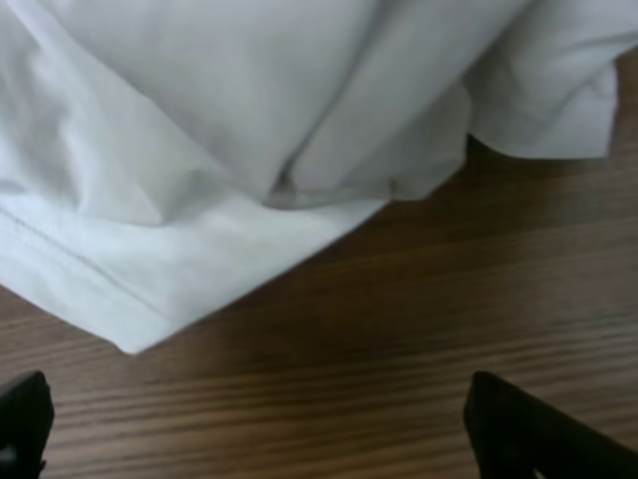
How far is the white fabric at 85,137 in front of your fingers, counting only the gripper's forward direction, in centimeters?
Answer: Something like 8.0cm.
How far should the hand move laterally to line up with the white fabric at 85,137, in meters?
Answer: Just about 0.061m left.
